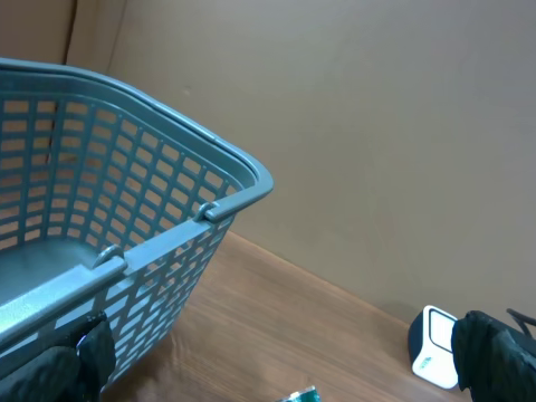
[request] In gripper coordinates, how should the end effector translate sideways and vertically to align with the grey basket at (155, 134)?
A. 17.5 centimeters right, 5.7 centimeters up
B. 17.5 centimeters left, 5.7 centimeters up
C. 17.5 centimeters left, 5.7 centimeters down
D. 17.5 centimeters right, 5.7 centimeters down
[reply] C.
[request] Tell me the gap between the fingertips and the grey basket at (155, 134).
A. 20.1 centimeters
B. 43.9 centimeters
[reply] B.
